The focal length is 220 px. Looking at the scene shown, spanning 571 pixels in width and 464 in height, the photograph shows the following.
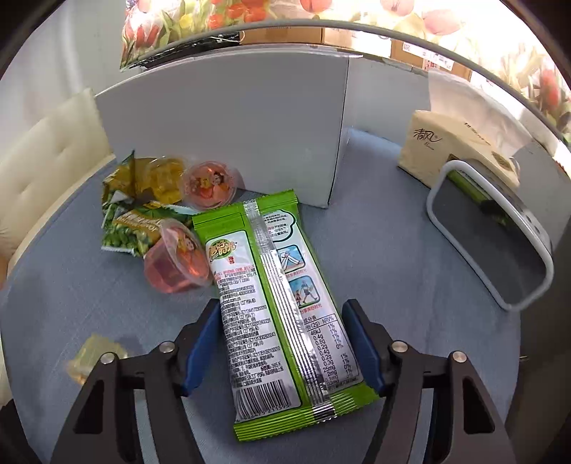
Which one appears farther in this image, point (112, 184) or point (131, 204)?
point (131, 204)

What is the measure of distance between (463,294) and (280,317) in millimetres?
145

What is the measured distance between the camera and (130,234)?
0.428 ft

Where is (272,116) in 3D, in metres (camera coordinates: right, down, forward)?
(-0.006, -0.087, 0.128)

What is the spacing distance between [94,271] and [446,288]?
28.9cm

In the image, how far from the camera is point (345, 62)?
85 millimetres

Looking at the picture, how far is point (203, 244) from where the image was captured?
138 mm

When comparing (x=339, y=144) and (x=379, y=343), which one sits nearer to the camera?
(x=379, y=343)

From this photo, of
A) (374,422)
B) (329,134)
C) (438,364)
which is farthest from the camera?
(329,134)

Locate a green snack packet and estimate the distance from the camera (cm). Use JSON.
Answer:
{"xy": [275, 296], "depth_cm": 11.0}

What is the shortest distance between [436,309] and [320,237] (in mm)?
102

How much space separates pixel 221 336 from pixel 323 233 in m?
0.101

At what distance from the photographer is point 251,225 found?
0.144 m

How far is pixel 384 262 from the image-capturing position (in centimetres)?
14.5

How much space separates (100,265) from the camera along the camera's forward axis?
143 mm

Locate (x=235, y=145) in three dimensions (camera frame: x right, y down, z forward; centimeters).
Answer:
(-3.6, -8.0, 15.6)

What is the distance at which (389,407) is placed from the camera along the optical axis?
0.045 metres

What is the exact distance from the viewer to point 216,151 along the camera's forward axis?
6.58 inches
